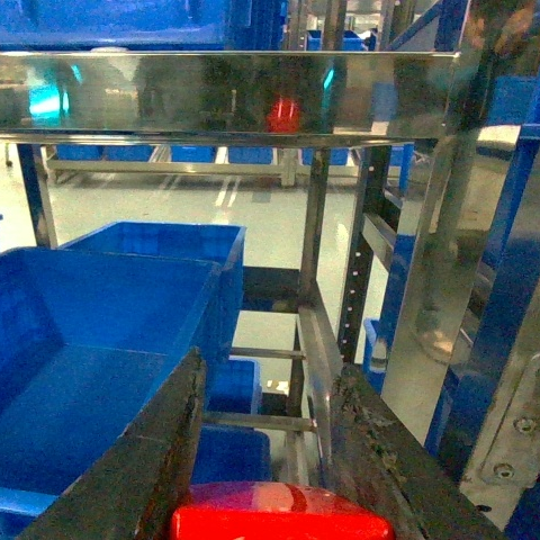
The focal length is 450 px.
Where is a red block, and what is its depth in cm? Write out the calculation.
Pixel: (237, 511)
Opposite edges: (176, 511), (367, 511)
Apparent size = 367 - 176 = 191 px
Real size ≈ 3.0 cm
Depth = focal length × real size / apparent size = 450 × 3.0 / 191 = 7.1 cm
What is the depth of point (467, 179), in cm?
22.6
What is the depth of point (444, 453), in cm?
39.4
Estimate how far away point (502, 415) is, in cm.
33.2
